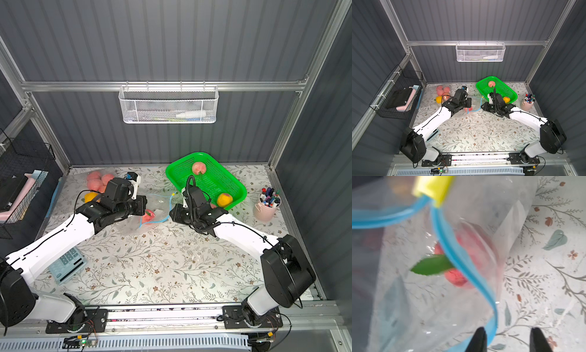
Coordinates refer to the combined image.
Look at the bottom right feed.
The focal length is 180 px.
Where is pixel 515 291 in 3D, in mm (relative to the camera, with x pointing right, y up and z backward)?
(65, -35, -258)

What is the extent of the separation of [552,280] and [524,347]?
9.1 cm

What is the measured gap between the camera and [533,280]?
236 millimetres

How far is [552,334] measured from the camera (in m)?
0.22

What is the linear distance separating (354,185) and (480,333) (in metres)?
0.66

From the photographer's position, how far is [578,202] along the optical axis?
186 millimetres

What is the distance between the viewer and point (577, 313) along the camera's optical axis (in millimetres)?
194

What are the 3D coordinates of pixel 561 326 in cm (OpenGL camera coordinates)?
(10.8, -6.7, -20.9)

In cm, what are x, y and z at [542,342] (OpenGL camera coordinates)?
(3.2, -3.2, -8.1)

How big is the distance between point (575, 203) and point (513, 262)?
11.2 cm

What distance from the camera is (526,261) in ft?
0.80

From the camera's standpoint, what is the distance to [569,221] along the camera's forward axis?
0.642 ft

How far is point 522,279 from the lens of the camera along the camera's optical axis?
24.9 cm

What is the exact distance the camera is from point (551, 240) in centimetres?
21.4

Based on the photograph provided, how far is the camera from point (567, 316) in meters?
0.20
